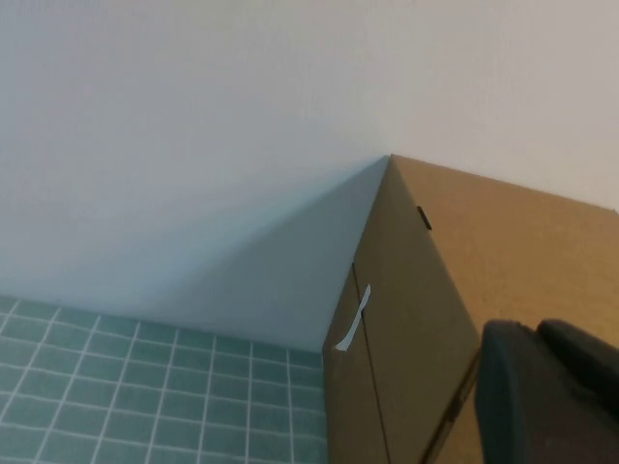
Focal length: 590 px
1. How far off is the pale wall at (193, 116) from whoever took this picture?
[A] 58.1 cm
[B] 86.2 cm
A
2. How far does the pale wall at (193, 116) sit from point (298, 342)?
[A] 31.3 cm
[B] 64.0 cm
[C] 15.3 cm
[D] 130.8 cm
A
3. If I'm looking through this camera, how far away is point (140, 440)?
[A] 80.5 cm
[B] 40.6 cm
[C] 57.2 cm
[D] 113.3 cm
C
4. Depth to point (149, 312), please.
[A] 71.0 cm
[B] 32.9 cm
A
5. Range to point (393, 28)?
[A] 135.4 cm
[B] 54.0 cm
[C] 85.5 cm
B
